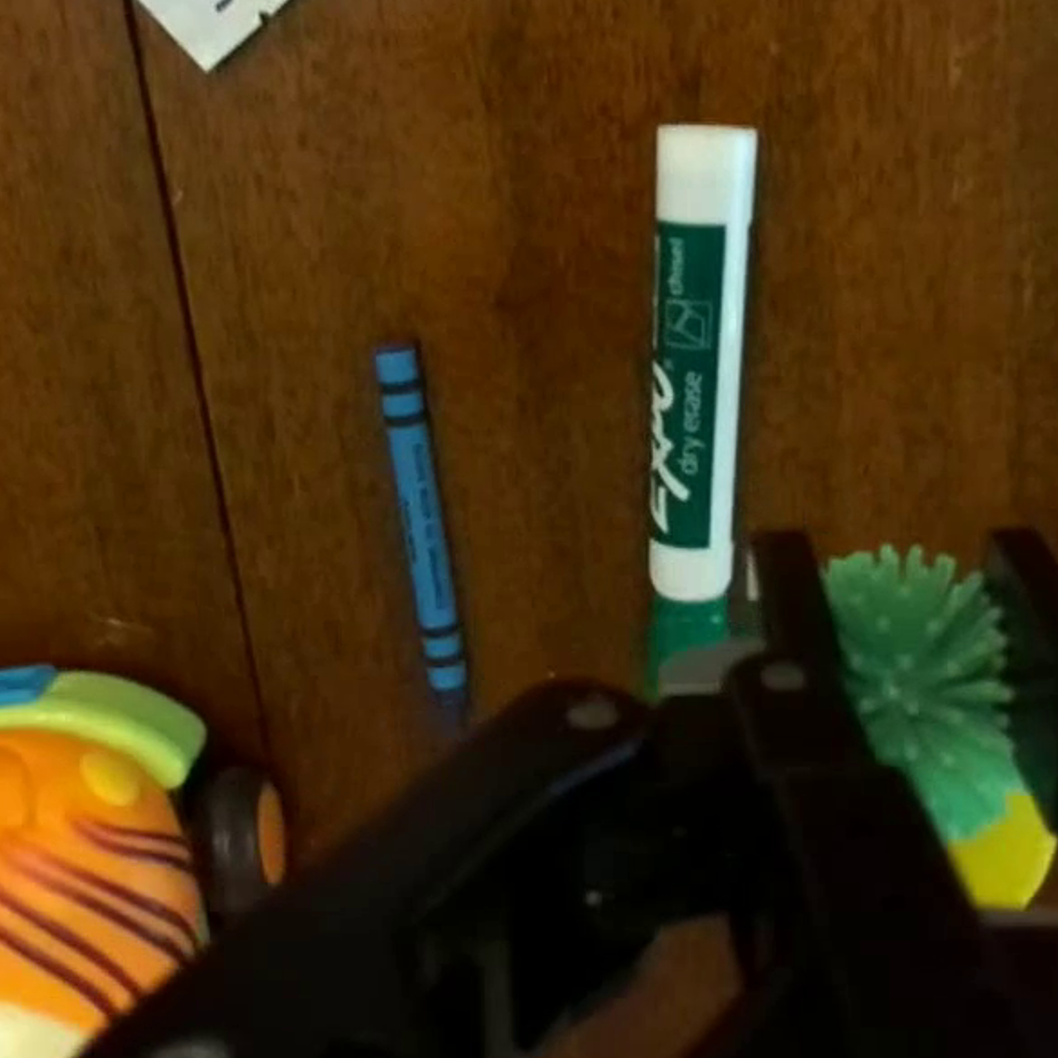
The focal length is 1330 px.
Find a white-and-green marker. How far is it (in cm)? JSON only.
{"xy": [699, 380], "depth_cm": 25.3}
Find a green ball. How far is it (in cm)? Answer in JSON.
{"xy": [919, 671], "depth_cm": 16.6}
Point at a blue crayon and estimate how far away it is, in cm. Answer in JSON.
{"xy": [422, 514], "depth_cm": 26.4}
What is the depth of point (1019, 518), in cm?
28.7
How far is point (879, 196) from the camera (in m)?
0.263
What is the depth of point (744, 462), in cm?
27.7
